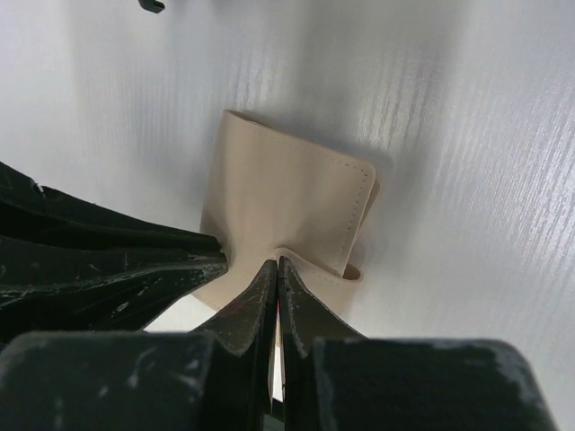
Is distance camera to pixel (569, 128) smaller than 6.5 centimetres?
Answer:
no
Is distance camera to pixel (145, 118) smaller than 10 centimetres?
Answer:
no
Is distance camera to pixel (381, 158) smaller than 10 centimetres?
Answer:
no
Is distance camera to pixel (44, 318) smaller than 20 centimetres?
Answer:
yes
